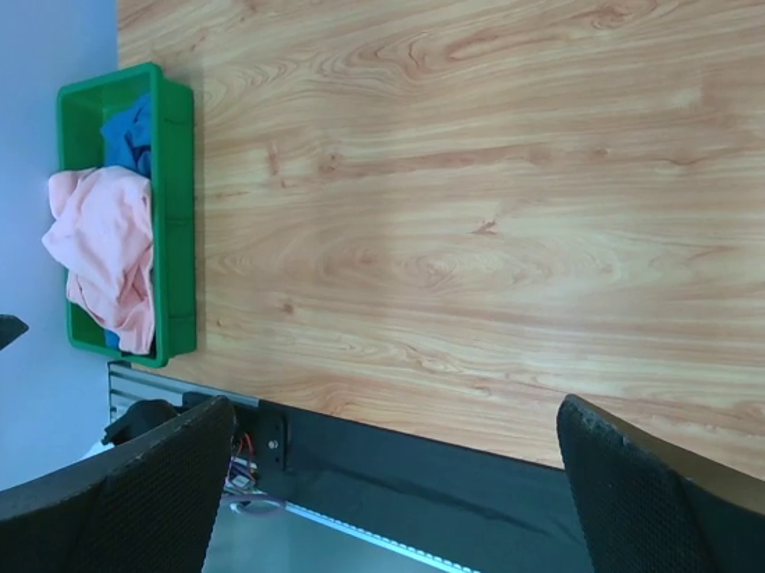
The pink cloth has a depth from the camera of 0.690 m.
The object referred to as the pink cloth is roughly 0.204 m long.
